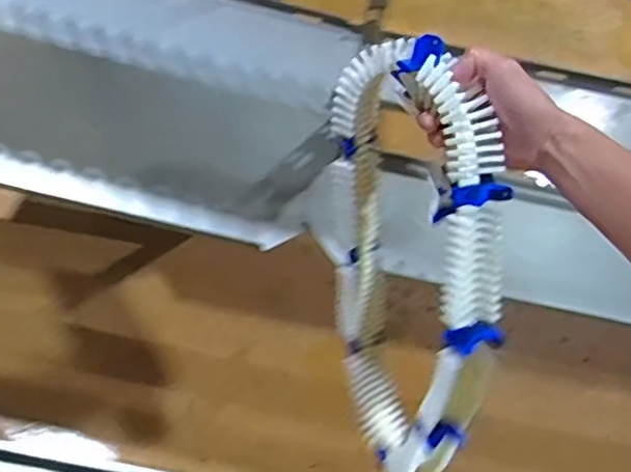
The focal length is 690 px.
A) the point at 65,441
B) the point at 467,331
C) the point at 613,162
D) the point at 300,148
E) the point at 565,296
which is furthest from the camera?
the point at 65,441

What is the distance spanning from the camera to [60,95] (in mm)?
1375

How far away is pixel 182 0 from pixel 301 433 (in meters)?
0.994

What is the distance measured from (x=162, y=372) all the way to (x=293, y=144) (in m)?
0.657

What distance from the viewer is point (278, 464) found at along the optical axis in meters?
1.555

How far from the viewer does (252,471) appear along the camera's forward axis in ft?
5.063

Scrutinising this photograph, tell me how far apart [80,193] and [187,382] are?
24.31 inches

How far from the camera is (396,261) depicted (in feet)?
3.669

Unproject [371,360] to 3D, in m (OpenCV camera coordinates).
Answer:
(0.071, 0.157, 0.881)

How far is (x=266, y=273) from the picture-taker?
1.759 m

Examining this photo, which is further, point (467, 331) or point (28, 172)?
point (28, 172)

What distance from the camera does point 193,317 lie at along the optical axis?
1790 mm

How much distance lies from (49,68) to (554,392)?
4.432 ft

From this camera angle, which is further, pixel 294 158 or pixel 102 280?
pixel 102 280

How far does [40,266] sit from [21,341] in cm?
20.5

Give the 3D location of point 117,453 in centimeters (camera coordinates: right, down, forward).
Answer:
(-43.4, 47.7, 154.8)

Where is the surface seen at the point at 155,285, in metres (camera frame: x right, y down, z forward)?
(-0.409, 0.125, 1.768)

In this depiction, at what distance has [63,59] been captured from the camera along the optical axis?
1.334m

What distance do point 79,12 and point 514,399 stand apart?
1306 millimetres

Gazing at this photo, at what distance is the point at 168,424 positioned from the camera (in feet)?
5.185

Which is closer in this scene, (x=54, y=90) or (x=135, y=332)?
(x=54, y=90)

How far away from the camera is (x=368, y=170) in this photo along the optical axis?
2.568 feet

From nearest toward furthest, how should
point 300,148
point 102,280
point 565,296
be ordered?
point 565,296
point 300,148
point 102,280
